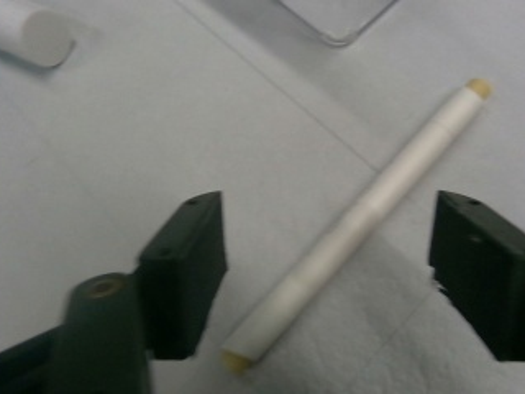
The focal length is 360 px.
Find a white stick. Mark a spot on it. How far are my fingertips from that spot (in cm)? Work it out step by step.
Where the fingertips would meet: pixel (324, 217), depth ≈ 11.2 cm
White stick: pixel (271, 317), depth ≈ 13.5 cm
Forward = object depth - fingertip depth = 13.5 - 11.2 = 2.3 cm
Right of the fingertips ≈ -1.8 cm
Down from the fingertips ≈ 3.9 cm
Total distance = sqrt(forward^2 + right^2 + down^2) = sqrt(2.3^2 + (-1.8)^2 + 3.9^2) = 4.9 cm
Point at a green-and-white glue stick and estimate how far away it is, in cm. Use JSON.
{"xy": [15, 25], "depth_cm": 15.1}
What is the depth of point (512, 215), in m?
0.140
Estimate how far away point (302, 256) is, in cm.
14.1
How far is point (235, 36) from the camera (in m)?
0.170
